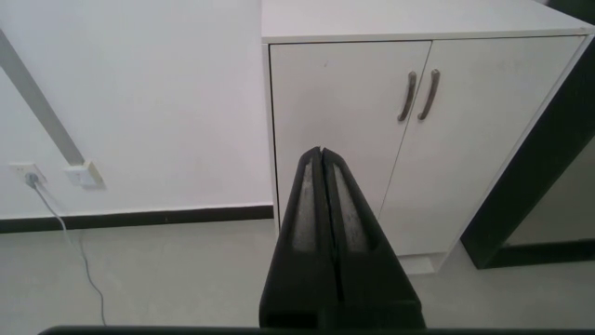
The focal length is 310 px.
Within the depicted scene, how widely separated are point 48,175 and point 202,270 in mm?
588

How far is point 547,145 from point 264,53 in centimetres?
76.2

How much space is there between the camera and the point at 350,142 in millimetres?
611

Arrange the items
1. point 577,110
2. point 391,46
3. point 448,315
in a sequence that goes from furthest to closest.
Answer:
point 448,315 > point 577,110 > point 391,46

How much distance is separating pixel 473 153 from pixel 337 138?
1.055 feet

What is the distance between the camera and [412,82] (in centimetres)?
52.3

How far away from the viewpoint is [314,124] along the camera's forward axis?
0.57 m

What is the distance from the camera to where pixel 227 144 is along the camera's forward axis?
963 mm

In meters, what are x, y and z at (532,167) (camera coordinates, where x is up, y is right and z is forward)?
(0.011, 0.639, 0.818)

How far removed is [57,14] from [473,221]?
133.0 centimetres

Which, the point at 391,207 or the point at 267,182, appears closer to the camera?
the point at 391,207

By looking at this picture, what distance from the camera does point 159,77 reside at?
2.610 ft

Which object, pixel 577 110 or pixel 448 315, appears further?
pixel 448 315

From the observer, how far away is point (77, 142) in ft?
2.99

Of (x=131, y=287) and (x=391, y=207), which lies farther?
(x=131, y=287)

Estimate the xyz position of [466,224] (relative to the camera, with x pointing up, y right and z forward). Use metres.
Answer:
(-0.150, 0.485, 0.865)

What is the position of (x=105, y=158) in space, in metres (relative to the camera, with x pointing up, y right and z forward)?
(0.043, -0.602, 0.963)

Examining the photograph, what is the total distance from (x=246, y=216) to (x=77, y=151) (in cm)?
59.4

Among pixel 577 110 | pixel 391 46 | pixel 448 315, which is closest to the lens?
pixel 391 46

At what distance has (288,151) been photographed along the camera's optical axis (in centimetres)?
60.6

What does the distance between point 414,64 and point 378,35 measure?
8.8 cm

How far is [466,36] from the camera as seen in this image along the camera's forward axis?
486mm

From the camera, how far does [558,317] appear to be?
39.36 inches
